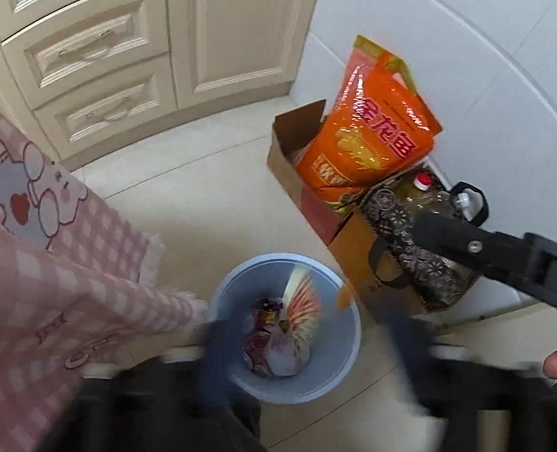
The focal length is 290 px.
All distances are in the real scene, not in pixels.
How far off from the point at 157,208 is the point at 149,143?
24.2 cm

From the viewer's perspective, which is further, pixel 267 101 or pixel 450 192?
pixel 267 101

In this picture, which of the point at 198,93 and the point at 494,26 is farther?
the point at 198,93

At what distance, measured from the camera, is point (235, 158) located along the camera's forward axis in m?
0.873

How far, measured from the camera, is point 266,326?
0.619m

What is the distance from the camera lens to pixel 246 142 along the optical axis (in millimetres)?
902

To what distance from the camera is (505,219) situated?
0.445 meters

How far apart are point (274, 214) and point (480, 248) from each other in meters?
0.722

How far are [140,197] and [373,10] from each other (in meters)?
0.779

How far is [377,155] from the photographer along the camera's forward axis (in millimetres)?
609

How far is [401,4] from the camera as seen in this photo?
0.433m

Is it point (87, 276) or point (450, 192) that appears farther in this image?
point (450, 192)

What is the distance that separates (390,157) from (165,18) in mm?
621

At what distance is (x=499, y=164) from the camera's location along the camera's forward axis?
0.415 meters

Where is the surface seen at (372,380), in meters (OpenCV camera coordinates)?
(0.233, 0.403, 0.653)

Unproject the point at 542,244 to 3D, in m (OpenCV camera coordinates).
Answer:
(0.088, 0.007, 0.069)

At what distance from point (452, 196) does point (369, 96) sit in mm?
280

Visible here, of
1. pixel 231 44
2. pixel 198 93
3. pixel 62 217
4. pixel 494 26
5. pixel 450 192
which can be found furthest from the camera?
pixel 198 93

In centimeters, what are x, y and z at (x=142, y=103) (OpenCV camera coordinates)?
(-39.6, -34.1, 71.7)

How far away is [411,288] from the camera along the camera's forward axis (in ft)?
1.607

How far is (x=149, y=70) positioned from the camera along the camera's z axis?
2.084ft

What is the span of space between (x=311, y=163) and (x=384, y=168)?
18.6cm

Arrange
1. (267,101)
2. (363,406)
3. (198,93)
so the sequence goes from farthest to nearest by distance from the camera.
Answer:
(267,101)
(198,93)
(363,406)
